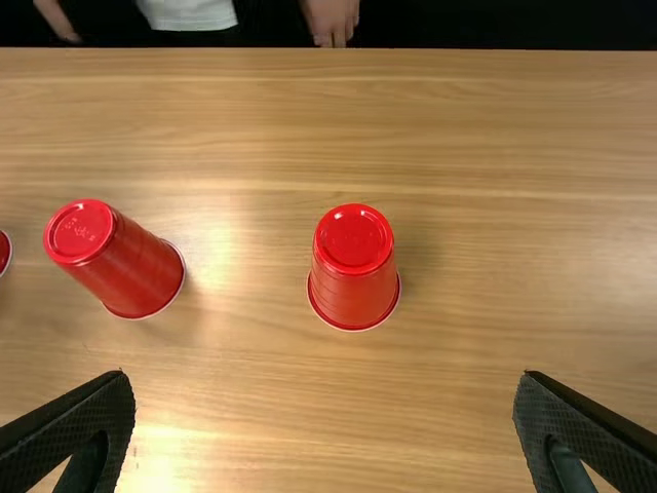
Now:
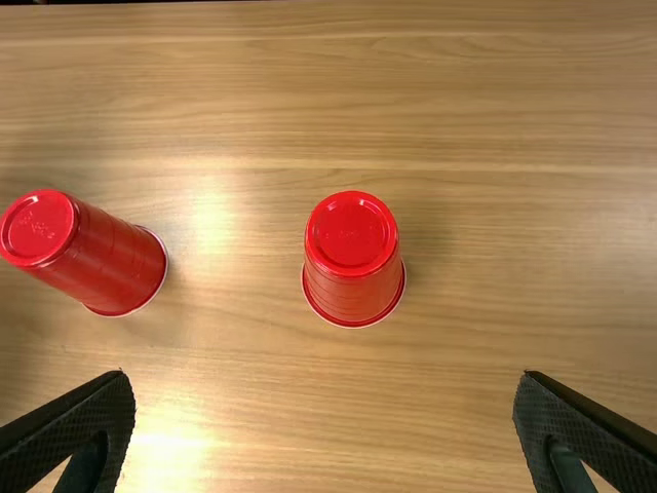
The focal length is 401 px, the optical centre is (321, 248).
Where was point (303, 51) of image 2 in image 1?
[310, 91]
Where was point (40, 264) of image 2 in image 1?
[78, 263]
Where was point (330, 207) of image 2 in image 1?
[336, 216]
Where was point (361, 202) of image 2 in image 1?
[362, 213]
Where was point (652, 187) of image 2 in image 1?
[617, 211]
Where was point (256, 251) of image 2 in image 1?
[265, 262]
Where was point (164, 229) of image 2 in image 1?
[182, 242]
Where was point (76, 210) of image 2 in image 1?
[114, 218]
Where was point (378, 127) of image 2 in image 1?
[376, 156]
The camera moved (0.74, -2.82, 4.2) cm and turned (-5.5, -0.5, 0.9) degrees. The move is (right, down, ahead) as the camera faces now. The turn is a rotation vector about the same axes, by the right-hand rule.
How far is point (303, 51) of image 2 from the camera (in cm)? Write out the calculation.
Same point in image 1: (310, 91)
Lens distortion: small
With the camera's turn undone = (310, 91) rotated by (5.5, 0.5, -0.9) degrees = (310, 45)
Parallax in x = 310 - 303 = 7 px, too small to triangulate
Depth by eye: about 46.5 cm
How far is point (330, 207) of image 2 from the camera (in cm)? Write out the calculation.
Same point in image 1: (336, 216)
Lens distortion: small
With the camera's turn undone = (336, 216) rotated by (5.5, 0.5, -0.9) degrees = (339, 177)
Parallax in y = 177 - 207 = -30 px
Pixels from centre = 177 - 248 = -71 px
Depth = (focal length * move down - pixels from centre * move ahead) / parallax = (401 * (-2.82) - (-71) * 4.2) / (-30) = (-1130.82 - (-298.2)) / (-30) = -832.62 / (-30) = 27.8 cm
